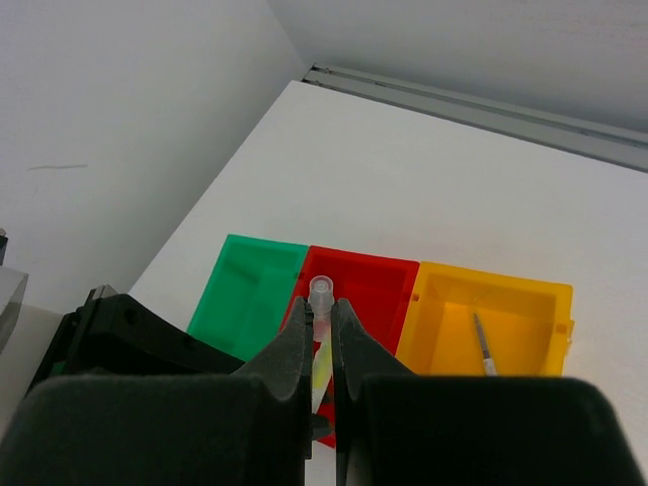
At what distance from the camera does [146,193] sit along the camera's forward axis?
712 mm

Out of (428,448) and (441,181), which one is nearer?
(428,448)

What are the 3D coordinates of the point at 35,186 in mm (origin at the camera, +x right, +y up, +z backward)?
(-439, 89, -590)

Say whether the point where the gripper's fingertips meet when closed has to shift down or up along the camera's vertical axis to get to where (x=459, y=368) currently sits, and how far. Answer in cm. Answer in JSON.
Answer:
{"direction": "down", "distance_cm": 9.0}

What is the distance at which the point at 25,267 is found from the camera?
24.68 inches

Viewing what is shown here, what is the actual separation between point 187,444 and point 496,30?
0.53 metres

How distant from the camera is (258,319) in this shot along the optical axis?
49.6cm

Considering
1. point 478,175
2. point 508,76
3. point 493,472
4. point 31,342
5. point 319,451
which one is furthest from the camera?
point 508,76

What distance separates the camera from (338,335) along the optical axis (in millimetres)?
103

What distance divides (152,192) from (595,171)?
671mm

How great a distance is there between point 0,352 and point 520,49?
52.0 centimetres

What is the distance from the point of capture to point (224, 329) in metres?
0.47

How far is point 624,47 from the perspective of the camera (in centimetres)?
36.9

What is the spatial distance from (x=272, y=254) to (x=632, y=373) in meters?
0.35

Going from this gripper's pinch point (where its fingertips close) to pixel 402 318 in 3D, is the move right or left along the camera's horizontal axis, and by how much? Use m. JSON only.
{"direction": "right", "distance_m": 0.064}

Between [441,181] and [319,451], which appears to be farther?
[441,181]

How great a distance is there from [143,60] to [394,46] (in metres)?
0.39

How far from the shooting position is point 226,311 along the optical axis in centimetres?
47.5

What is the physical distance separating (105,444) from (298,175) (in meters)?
0.57

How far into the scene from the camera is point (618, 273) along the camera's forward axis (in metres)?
0.35

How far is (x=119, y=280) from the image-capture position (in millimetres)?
748

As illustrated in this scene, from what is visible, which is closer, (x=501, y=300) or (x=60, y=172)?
(x=501, y=300)

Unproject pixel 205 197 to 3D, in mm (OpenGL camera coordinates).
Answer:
(-208, 81, -666)

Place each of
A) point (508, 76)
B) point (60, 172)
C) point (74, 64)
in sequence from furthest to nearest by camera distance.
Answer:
point (60, 172)
point (74, 64)
point (508, 76)

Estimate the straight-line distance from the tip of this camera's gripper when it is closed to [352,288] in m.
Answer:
0.31

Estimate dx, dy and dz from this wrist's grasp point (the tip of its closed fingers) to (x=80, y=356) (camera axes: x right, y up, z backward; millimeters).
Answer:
(-96, -20, -7)

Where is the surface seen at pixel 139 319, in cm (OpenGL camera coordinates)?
(-8.3, -3.2, -17.4)
